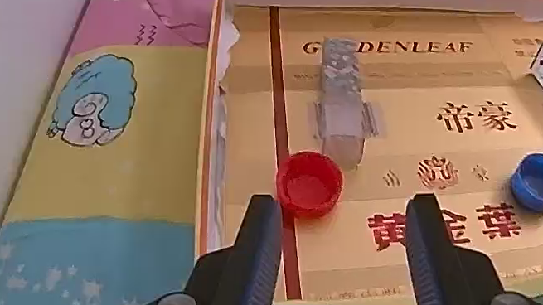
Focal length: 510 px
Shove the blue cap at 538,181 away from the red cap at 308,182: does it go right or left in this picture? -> right
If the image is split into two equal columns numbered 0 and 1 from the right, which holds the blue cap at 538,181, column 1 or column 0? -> column 0
